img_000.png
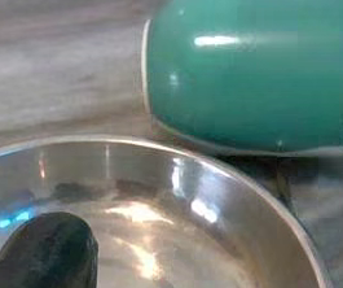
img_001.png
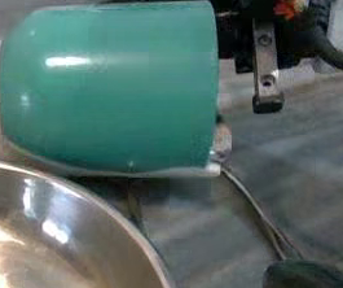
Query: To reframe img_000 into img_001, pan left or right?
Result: right
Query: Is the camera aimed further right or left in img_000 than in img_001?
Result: left
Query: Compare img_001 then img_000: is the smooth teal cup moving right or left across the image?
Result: right
